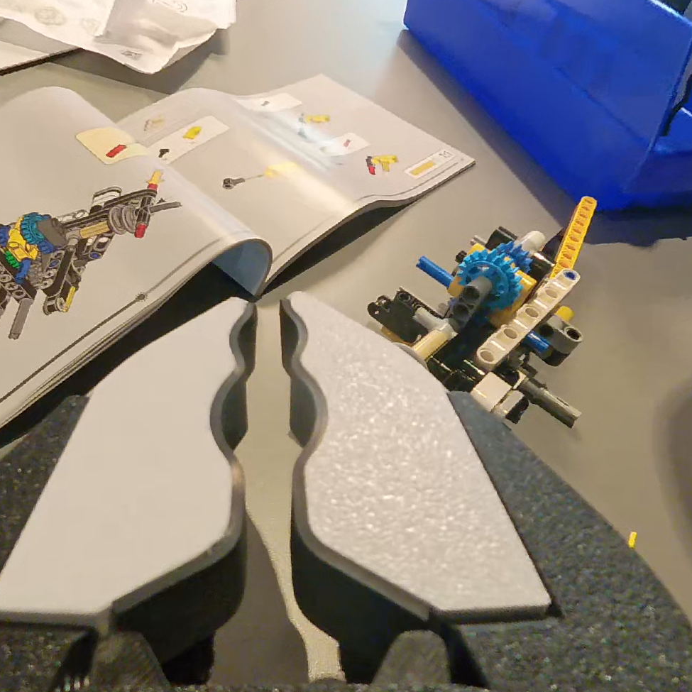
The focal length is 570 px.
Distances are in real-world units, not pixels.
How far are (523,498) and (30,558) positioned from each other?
2.50 inches

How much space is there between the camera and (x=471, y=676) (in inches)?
2.42

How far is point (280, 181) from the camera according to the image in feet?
0.89

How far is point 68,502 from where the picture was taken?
2.83 inches

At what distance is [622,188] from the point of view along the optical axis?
32.6cm

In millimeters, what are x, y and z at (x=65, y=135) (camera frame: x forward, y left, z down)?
(221, 117, -86)

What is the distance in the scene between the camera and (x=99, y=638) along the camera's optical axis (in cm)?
5.9

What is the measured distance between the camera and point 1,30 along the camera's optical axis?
335 mm

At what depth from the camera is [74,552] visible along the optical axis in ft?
0.22

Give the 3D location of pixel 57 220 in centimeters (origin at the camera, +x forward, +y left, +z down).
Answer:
(20.1, 10.9, -4.7)

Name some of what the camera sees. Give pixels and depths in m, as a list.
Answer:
- model [488,312]: 0.211 m
- grey tabletop [625,401]: 0.256 m
- yellow beam [577,235]: 0.288 m
- blue bin [551,47]: 0.351 m
- manual [6,253]: 0.191 m

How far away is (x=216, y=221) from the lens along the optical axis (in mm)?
210
